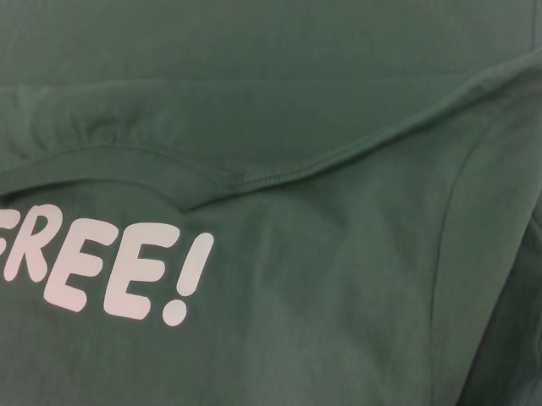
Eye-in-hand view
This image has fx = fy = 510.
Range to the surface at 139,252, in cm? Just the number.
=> 28.7
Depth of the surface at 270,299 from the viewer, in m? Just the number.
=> 0.249
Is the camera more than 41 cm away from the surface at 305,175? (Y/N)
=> N.
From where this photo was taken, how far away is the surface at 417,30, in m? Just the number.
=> 0.284
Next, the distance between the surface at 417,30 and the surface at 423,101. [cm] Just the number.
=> 4.8
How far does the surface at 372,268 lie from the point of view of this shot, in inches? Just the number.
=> 9.4
